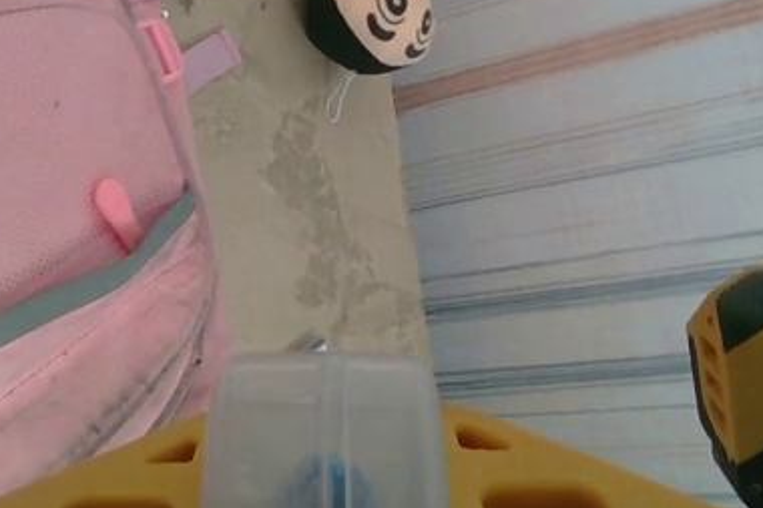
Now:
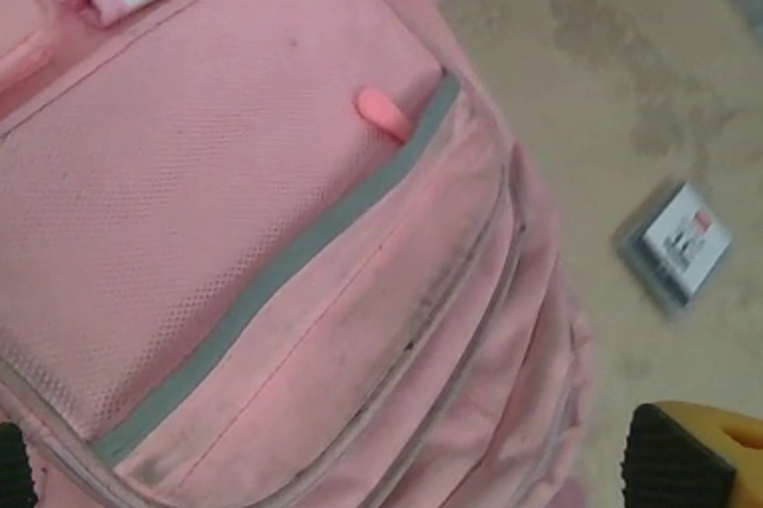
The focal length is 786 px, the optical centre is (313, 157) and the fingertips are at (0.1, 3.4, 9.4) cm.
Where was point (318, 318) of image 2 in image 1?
out of view
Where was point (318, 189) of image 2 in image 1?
[24, 271]
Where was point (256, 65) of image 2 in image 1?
[8, 113]
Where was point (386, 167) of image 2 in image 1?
[102, 272]
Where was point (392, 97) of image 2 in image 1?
[131, 196]
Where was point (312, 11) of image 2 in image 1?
[85, 76]
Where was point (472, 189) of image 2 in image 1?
[172, 315]
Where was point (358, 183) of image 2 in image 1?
[68, 279]
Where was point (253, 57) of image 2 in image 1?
[10, 104]
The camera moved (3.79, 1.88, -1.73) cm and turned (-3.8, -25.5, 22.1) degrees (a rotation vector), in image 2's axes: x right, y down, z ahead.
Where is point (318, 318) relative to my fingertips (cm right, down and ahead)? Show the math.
Same point in image 1: out of view, so can't triangulate
Depth by eye ~ 26.8 cm
Right of the camera = (x - centre x) * depth / focal length = (318 - 313) * 26.8 / 786 = 0.2 cm
Down from the camera = (y - centre y) * depth / focal length = (318 - 157) * 26.8 / 786 = 5.5 cm
From the fingertips = (right, down, depth) - fingertips = (0.2, 5.5, 26.8) - (0.1, 3.4, 9.4) = (0.1, 2.1, 17.4) cm
Between the fingers? no
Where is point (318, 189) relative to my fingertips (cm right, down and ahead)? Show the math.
Same point in image 1: (24, 271)
Lens distortion: small
Without the rotation = (24, 271) rotated by (3.8, 25.5, -22.1) degrees = (429, 244)
Disparity in x = 429 - 318 = 111 px
Pixels from centre = 429 - 313 = 116 px
Depth = (focal length * move right - pixels from centre * move ahead) / disparity = (786 * 3.79 - 116 * (-1.73)) / 111 = (2978.94 - (-200.68)) / 111 = 3179.62 / 111 = 28.6 cm
Right of the camera = (x - centre x) * depth / focal length = (318 - 313) * 28.6 / 786 = 0.2 cm
Down from the camera = (y - centre y) * depth / focal length = (189 - 157) * 28.6 / 786 = 1.2 cm
From the fingertips = (right, down, depth) - fingertips = (0.2, 1.2, 28.6) - (0.1, 3.4, 9.4) = (0.1, -2.2, 19.2) cm
Between the fingers? no
